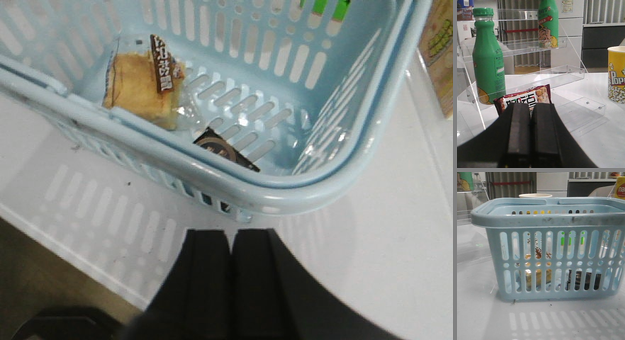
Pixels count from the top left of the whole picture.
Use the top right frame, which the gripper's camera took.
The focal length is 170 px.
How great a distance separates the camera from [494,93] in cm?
37.3

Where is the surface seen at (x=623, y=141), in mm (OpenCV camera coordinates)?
(188, 133, 415)

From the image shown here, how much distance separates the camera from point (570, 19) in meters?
3.262

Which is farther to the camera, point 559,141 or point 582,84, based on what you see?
point 582,84

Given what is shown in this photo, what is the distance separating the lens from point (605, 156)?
0.372 m

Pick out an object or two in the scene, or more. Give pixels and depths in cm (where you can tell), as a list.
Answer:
- maroon-edged cracker packet [524,99]: 37.5 cm
- popcorn cup [624,73]
- clear acrylic shelf [524,46]

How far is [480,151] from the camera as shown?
0.065 m

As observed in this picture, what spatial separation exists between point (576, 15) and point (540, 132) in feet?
11.434

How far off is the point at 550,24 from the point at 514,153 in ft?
1.614

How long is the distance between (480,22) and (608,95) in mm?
504

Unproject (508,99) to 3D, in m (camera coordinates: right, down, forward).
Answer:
(-0.067, 0.033, 0.355)

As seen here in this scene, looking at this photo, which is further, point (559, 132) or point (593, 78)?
point (593, 78)

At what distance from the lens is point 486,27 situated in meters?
0.338

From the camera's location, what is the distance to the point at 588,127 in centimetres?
47.4

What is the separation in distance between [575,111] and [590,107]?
5.7cm

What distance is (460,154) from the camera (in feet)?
0.200

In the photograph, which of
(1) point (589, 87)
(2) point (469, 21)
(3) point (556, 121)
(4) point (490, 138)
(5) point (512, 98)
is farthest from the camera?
(1) point (589, 87)

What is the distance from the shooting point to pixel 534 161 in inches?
2.83
